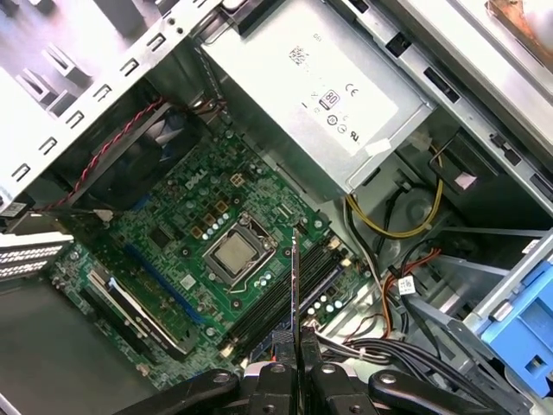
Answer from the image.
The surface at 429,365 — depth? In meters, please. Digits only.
0.270
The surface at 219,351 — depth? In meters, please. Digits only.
0.350
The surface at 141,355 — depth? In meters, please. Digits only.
0.348
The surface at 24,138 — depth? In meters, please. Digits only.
0.356
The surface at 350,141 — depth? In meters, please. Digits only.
0.216
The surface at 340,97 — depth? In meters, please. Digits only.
0.216
